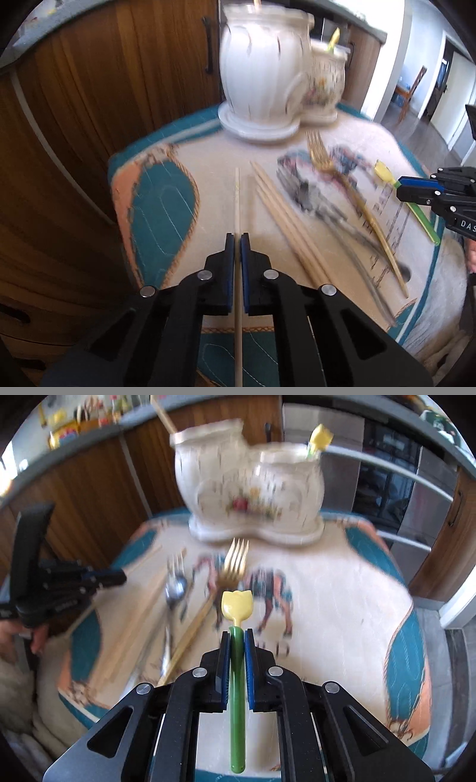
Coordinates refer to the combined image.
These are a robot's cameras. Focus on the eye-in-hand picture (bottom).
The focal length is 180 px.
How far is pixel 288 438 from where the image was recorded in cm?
31.2

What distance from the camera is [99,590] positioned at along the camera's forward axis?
219 mm

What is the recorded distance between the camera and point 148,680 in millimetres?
140

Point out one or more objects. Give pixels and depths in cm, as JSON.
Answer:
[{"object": "silver spoon", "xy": [175, 588], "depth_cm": 20.4}, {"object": "ceramic holder", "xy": [252, 493], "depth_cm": 17.1}, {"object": "tulip utensil", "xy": [237, 603], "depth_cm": 13.7}]

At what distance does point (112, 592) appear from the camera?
0.21 m

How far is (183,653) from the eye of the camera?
154 millimetres

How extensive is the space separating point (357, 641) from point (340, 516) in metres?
0.22

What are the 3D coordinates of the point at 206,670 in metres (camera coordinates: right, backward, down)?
(-0.014, -0.078, 0.036)

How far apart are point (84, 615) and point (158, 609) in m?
0.13

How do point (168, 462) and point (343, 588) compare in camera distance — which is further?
point (168, 462)

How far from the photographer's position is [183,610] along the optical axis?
18.5cm

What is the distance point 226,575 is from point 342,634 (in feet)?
0.45

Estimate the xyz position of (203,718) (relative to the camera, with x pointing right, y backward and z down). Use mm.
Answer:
(-27, -118, 99)

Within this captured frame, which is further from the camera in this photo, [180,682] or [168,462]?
[168,462]

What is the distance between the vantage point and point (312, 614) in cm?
16.2

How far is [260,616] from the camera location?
169 millimetres

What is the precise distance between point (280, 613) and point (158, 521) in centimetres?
28.4

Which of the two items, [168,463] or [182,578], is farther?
[168,463]
